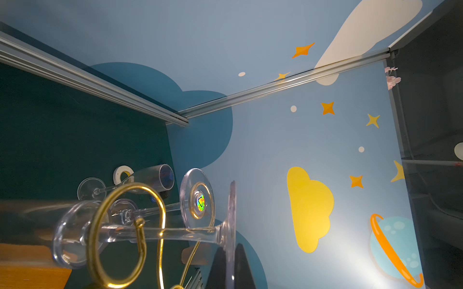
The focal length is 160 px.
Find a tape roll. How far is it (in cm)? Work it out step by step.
Pixel: (124, 169)
Edge pixels: (113, 179), (129, 167)
Size in the image = sqrt((129 - 113)^2 + (179 - 167)^2) = 20 px
Actual size: about 6.1 cm
Depth = focal length * actual size / size in the image = 160 * 6.1 / 20 = 48.8 cm
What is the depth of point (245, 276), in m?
0.073
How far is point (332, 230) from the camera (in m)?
0.691
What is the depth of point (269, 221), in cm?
74.3
